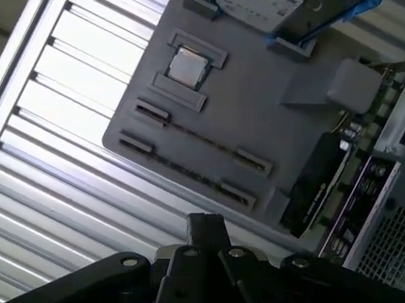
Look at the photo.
1. Would a 60 millimetres slot accommodate the small square chip at pixel 187,67 widthwise? Reply YES or NO.
YES.
2. What's the distance to the grey holder at pixel 273,107 from the camera position? In mm, please.
371 millimetres.
3. Tell me how far into the scene the small square chip at pixel 187,67 sits, measured from the camera. In mm, please.
362 millimetres.
4. Estimate how far the small square chip at pixel 187,67 lies from the grey holder at pixel 273,107 in the physical scene. In mm, please.
95 millimetres.
